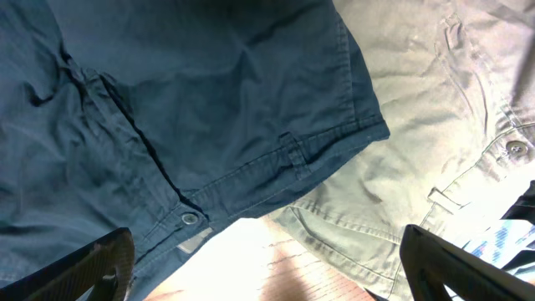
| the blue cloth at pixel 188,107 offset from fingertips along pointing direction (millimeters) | 143 |
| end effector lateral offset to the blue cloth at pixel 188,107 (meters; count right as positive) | -0.063 |
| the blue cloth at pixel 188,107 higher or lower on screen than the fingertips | higher |
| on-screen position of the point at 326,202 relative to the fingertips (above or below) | above |
